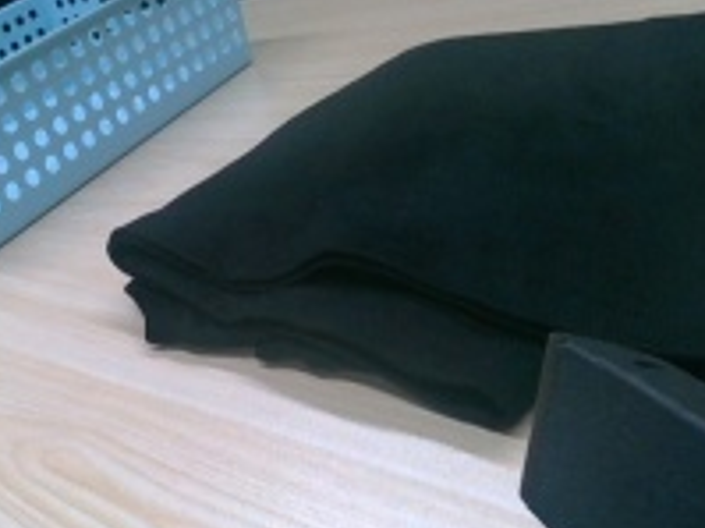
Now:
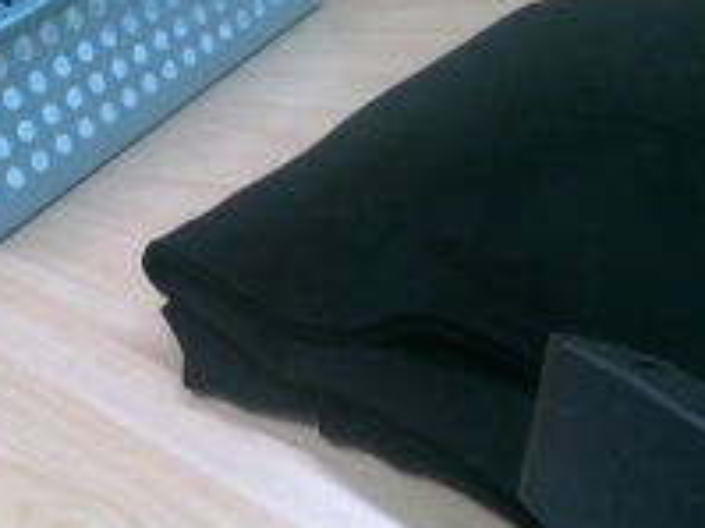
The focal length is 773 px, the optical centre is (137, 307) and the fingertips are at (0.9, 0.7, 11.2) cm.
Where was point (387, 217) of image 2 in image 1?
[303, 198]
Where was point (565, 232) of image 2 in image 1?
[438, 195]
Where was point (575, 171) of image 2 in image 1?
[445, 156]
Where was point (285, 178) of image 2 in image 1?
[221, 179]
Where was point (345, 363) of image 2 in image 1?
[273, 300]
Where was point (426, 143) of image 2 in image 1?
[331, 145]
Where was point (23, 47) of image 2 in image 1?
out of view
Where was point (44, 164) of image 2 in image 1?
[16, 194]
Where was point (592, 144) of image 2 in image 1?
[456, 136]
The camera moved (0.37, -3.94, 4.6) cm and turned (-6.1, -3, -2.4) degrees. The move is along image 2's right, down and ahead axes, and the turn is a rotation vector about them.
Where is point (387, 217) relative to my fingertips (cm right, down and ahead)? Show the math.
In image 1: (303, 198)
Lens distortion: small
Corrected for the turn = (303, 198) rotated by (6.1, 3, 2.4) degrees = (356, 119)
Parallax in y = 119 - 217 = -98 px
Pixels from centre = 119 - 307 = -188 px
Depth = (focal length · move down - pixels from centre · move ahead) / parallax = (773 · (-3.94) - (-188) · 4.6) / (-98) = (-3045.62 - (-864.8)) / (-98) = -2180.82 / (-98) = 22.3 cm
Right of the camera = (x - centre x) · depth / focal length = (387 - 137) · 22.3 / 773 = 7.2 cm
Down from the camera = (y - centre y) · depth / focal length = (217 - 307) · 22.3 / 773 = -2.6 cm
From the fingertips = (right, down, depth) - fingertips = (7.2, -2.6, 22.3) - (0.9, 0.7, 11.2) = (6.3, -3.3, 11.1) cm
Would the fingertips close on that exact spot? no
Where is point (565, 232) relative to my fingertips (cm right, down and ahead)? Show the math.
In image 1: (438, 195)
Lens distortion: small
Corrected for the turn = (438, 195) rotated by (6.1, 3, 2.4) degrees = (499, 120)
Parallax in y = 120 - 232 = -112 px
Pixels from centre = 120 - 307 = -187 px
Depth = (focal length · move down - pixels from centre · move ahead) / parallax = (773 · (-3.94) - (-187) · 4.6) / (-112) = (-3045.62 - (-860.2)) / (-112) = -2185.42 / (-112) = 19.5 cm
Right of the camera = (x - centre x) · depth / focal length = (565 - 137) · 19.5 / 773 = 10.8 cm
Down from the camera = (y - centre y) · depth / focal length = (232 - 307) · 19.5 / 773 = -1.9 cm
From the fingertips = (right, down, depth) - fingertips = (10.8, -1.9, 19.5) - (0.9, 0.7, 11.2) = (9.9, -2.6, 8.3) cm
Would the fingertips close on that exact spot? no
